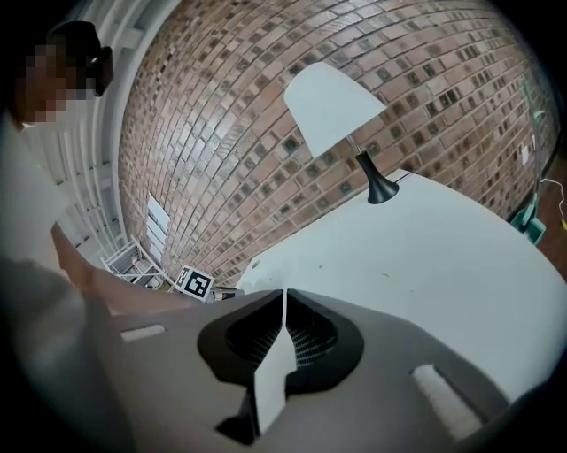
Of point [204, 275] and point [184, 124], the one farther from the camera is point [184, 124].
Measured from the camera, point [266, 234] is 65.7 centimetres away.
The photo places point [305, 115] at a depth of 24.5 centimetres.
